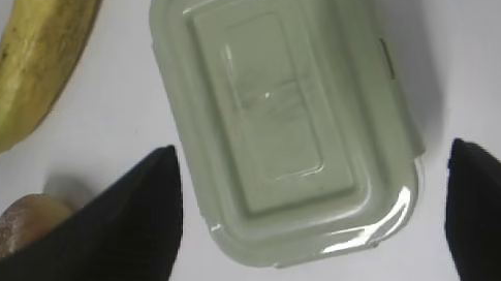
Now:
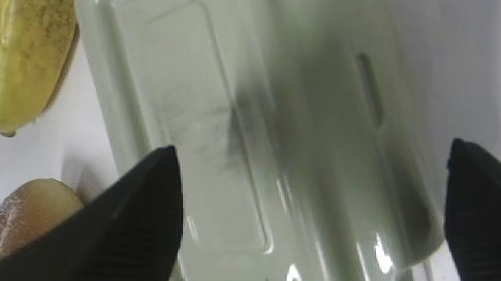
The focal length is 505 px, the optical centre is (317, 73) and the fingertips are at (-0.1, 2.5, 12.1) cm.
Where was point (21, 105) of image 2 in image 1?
[20, 125]
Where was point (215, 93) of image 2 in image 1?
[283, 71]
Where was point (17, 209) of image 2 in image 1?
[20, 219]
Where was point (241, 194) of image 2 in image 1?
[301, 135]
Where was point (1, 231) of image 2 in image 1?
[7, 240]
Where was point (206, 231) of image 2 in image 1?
[271, 168]
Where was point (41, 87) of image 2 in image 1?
[39, 108]
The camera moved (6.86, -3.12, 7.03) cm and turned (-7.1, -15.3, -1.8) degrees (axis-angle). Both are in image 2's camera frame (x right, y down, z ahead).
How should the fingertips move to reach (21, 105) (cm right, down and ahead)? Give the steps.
Same point in image 1: (20, 125)
Lens distortion: small
Corrected for the turn = (20, 125) rotated by (7.1, 15.3, 1.8) degrees = (181, 53)
Disparity in x = 181 − 21 = 160 px
Pixels from centre = 181 − 317 = -136 px
Depth = (focal length × move right − pixels from centre × move ahead) ÷ disparity = (505 × 6.86 − (-136) × 7.03) ÷ 160 = (3464.3 − (-956.08)) ÷ 160 = 4420.38 ÷ 160 = 27.6 cm
Right of the camera ≈ -16.0 cm
Down from the camera ≈ 1.8 cm
Offset = (right, down, depth) − fingertips = (-16.0, 1.8, 27.6) − (-0.1, 2.5, 12.1) = (-15.9, -0.7, 15.5) cm
If I closed now, would that point be between the fingertips? no
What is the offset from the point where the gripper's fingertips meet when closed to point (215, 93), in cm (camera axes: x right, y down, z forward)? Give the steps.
Same point in image 1: (283, 71)
Lens distortion: small
Corrected for the turn = (283, 71) rotated by (7.1, 15.3, 1.8) degrees = (421, 8)
Disparity in x = 421 − 215 = 206 px
Pixels from centre = 421 − 317 = 104 px
Depth = (focal length × move right − pixels from centre × move ahead) ÷ disparity = (505 × 6.86 − 104 × 7.03) ÷ 206 = (3464.3 − 731.12) ÷ 206 = 2733.18 ÷ 206 = 13.3 cm
Right of the camera = (x − centre x) × depth ÷ focal length = (215 − 317) × 13.3 ÷ 505 = -2.7 cm
Down from the camera = (y − centre y) × depth ÷ focal length = (93 − 73) × 13.3 ÷ 505 = 0.5 cm
Offset = (right, down, depth) − fingertips = (-2.7, 0.5, 13.3) − (-0.1, 2.5, 12.1) = (-2.6, -2.0, 1.2) cm
If I closed now, would that point be between the fingertips? no
